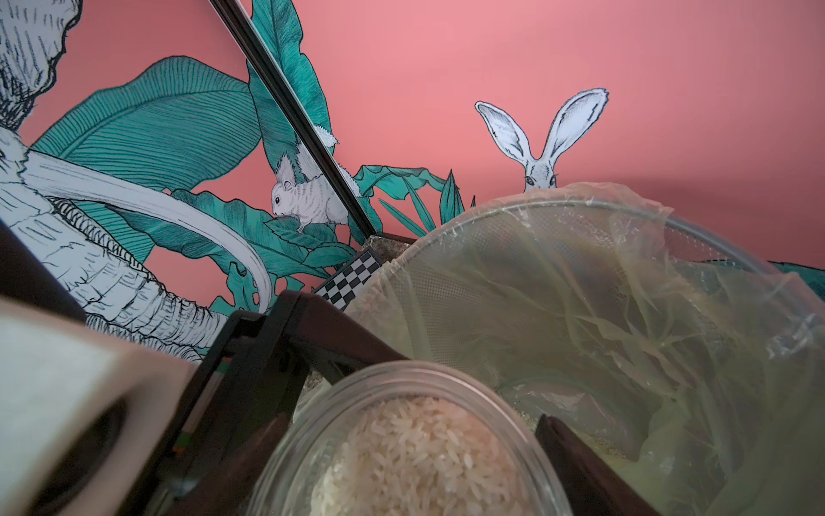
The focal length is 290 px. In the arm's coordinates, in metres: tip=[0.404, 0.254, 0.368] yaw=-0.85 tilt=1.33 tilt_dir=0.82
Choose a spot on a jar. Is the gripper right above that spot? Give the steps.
Jar: at (299, 463)
Going straight down, the gripper lands at: (410, 430)
Gap right in the image ~ -0.020 m
Gap up in the image ~ -0.013 m
Image right, in the arm's axes = (cos(yaw), sin(yaw)) = (cos(-0.85), sin(-0.85)) = (0.660, -0.751)
Image up, in the arm's axes = (-sin(yaw), cos(yaw)) = (0.751, 0.660)
Move = gap right * image right + gap up * image up = -0.020 * (0.660, -0.751) + (-0.013) * (0.751, 0.660) = (-0.023, 0.006) m
Target = tip + move = (0.404, 0.254) + (-0.023, 0.006) = (0.381, 0.260) m
Distance to move = sqrt((-0.023)**2 + 0.006**2) = 0.024 m
Lined up (within 0.02 m)? 0.024 >= 0.02, so no
